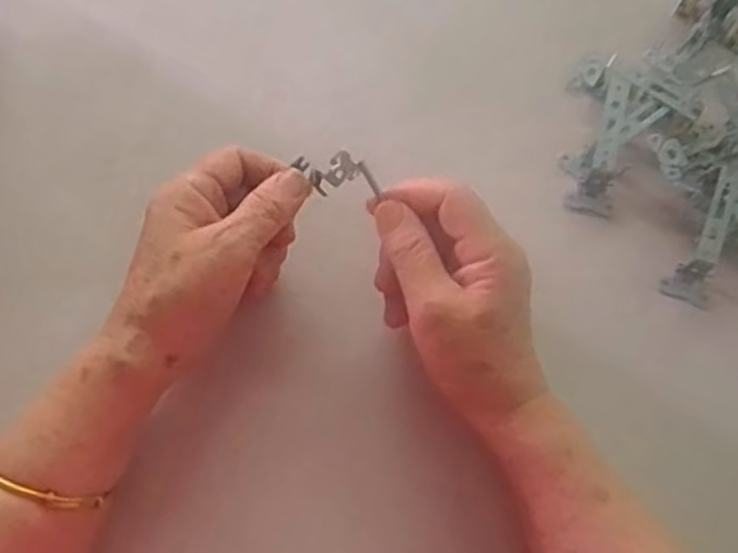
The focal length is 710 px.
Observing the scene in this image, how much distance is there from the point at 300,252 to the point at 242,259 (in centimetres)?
7.0

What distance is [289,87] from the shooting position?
1.626 ft

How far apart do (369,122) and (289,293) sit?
131 mm

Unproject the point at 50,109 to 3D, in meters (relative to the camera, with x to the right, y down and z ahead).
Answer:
(-0.213, -0.111, 0.489)

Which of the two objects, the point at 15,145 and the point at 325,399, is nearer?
the point at 325,399

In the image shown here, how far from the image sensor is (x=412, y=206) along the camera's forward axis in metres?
0.382

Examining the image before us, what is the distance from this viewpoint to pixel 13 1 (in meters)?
0.509

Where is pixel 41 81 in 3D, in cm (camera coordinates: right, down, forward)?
(-22.0, -13.1, 49.1)

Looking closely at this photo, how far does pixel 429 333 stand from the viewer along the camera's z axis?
36.2 cm

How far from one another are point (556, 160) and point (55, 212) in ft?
1.091

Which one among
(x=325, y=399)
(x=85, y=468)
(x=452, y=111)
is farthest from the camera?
(x=452, y=111)

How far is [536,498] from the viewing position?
36.3 cm

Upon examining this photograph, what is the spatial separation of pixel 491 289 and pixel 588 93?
0.668 ft

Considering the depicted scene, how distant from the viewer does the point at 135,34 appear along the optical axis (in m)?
0.512

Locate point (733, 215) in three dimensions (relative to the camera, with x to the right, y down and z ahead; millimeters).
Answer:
(229, -38, 441)

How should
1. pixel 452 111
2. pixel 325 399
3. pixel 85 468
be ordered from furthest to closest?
pixel 452 111 > pixel 325 399 > pixel 85 468

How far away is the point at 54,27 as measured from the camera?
0.506 m

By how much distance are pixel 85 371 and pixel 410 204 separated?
7.27 inches

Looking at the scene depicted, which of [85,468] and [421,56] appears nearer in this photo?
[85,468]

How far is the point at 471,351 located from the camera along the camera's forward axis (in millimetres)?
358

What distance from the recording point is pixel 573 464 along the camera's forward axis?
35.4cm

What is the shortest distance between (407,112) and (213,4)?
0.169 m

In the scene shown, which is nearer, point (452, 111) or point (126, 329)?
point (126, 329)
